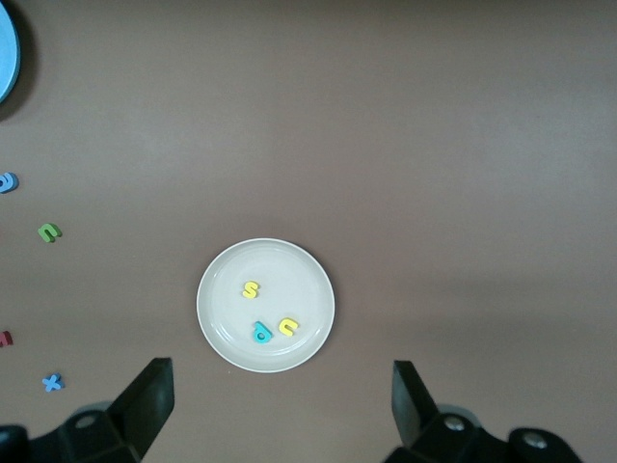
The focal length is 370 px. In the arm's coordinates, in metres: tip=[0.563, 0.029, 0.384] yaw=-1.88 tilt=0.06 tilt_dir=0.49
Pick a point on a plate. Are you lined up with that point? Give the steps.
Plate: at (264, 285)
Where the gripper would land: (311, 256)
Error right in the image ~ -0.071 m
Error up in the image ~ -0.045 m
Image right, in the arm's axes = (cos(yaw), sin(yaw)) = (cos(-1.88), sin(-1.88)) = (-0.304, -0.953)
Image up, in the arm's axes = (-sin(yaw), cos(yaw)) = (0.953, -0.304)
Move = error right * image right + error up * image up = -0.071 * (-0.304, -0.953) + (-0.045) * (0.953, -0.304) = (-0.021, 0.081) m
Target = tip + move = (0.563, 0.029) + (-0.021, 0.081) = (0.542, 0.110) m
Distance to move = sqrt((-0.021)**2 + 0.081**2) = 0.084 m
Lined up (within 0.02 m)? 0.084 >= 0.02, so no
